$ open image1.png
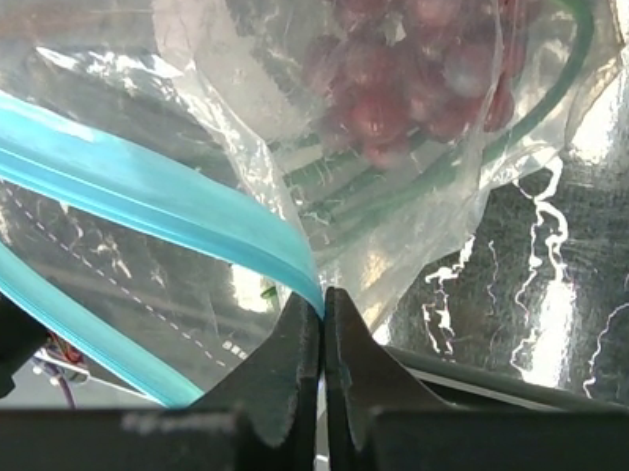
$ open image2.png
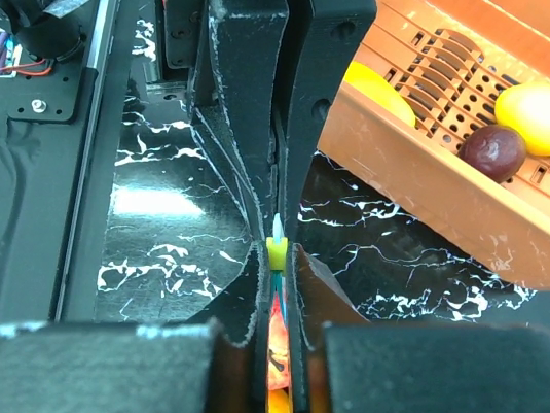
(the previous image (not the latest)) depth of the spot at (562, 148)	311mm
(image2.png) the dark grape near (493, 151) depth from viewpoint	374mm
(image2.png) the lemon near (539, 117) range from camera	383mm
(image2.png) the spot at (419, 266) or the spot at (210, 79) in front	The spot at (210, 79)
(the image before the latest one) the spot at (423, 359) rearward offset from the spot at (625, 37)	176mm
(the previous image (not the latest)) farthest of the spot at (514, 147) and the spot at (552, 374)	The spot at (552, 374)
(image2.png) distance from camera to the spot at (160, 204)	421mm
